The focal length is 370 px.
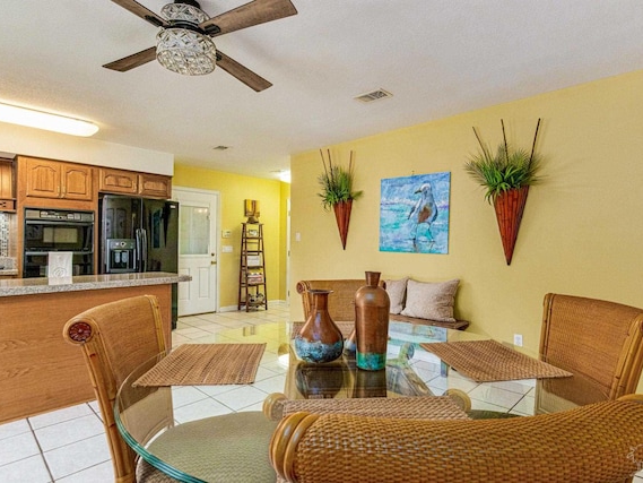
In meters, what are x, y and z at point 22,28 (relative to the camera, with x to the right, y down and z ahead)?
(-1.77, -1.26, 2.23)

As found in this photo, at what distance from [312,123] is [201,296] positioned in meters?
3.66

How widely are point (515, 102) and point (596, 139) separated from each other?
723 millimetres

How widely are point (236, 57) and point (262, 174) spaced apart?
4.13m

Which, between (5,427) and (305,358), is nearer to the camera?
(305,358)

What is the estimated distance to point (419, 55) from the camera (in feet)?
8.13

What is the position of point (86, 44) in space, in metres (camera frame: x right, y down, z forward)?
(-1.50, -1.25, 2.40)

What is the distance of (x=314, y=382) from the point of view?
1289mm

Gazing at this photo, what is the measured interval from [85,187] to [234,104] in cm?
242

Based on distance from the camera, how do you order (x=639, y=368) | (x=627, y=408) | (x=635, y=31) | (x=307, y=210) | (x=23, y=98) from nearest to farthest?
1. (x=627, y=408)
2. (x=639, y=368)
3. (x=635, y=31)
4. (x=23, y=98)
5. (x=307, y=210)

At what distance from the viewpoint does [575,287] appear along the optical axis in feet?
9.43

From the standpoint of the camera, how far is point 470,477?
417mm

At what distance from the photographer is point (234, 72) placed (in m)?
2.31

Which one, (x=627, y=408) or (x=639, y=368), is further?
(x=639, y=368)

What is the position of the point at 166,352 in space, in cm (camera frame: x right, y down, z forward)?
(-65, 47, 158)

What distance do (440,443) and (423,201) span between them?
11.9 ft

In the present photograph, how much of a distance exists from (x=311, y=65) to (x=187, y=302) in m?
4.54

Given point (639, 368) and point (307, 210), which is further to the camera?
point (307, 210)

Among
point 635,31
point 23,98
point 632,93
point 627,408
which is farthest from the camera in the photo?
point 23,98

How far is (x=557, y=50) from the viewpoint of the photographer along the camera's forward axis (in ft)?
7.75

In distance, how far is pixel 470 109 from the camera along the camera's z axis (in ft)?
11.3

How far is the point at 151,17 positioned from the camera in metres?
1.80

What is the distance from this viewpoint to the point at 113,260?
4.61m
